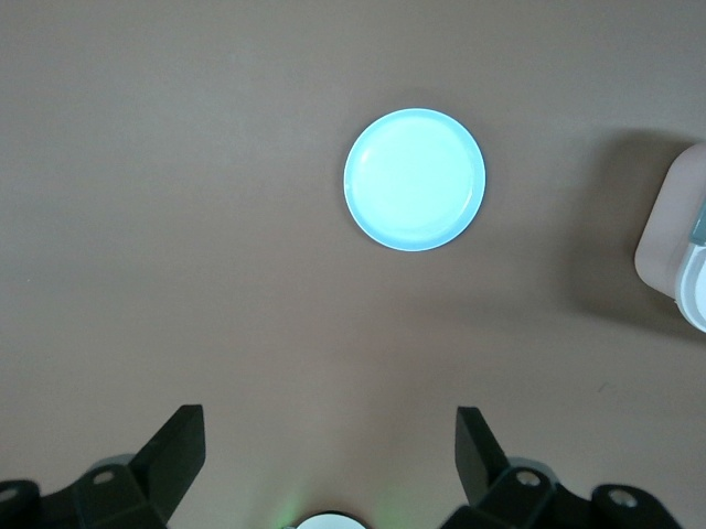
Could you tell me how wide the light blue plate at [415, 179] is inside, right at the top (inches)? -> 6.8 inches
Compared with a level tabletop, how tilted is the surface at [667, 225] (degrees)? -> 81°
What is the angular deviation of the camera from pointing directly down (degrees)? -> 13°
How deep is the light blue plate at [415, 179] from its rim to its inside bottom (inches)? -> 0.4 inches
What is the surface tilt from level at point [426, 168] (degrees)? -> 1°
